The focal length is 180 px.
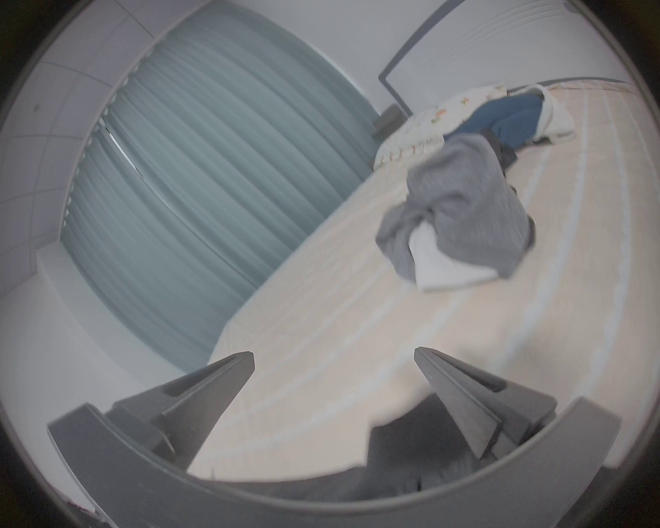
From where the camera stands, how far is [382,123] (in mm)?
1113

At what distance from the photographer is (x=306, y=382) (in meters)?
0.249

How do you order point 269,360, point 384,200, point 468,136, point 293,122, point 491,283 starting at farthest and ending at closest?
point 293,122 → point 384,200 → point 269,360 → point 468,136 → point 491,283

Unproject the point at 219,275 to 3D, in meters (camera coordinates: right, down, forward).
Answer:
(-0.917, 0.089, 1.346)

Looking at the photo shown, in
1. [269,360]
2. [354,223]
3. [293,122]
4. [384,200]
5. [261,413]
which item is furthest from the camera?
[293,122]

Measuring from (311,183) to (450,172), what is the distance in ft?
3.991

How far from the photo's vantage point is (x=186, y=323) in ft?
4.695

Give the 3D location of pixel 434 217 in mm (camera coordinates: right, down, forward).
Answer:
(131, -58, 197)

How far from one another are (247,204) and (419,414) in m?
1.422

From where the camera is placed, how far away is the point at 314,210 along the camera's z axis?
4.343ft

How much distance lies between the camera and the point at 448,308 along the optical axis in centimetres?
17.2

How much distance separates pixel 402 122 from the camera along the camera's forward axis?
3.206 ft

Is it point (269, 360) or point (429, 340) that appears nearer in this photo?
point (429, 340)

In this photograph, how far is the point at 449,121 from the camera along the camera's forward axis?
0.405 metres

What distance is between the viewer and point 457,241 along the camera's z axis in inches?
5.91

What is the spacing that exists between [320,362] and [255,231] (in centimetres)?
124.1

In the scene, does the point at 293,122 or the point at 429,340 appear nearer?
the point at 429,340

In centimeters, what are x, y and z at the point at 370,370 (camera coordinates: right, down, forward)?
(4.9, 12.6, 19.0)

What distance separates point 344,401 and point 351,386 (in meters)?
0.020

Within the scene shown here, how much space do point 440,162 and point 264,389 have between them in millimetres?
491

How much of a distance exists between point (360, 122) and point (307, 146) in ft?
1.545

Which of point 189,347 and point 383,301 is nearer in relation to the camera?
point 383,301

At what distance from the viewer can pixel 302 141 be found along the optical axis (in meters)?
1.139
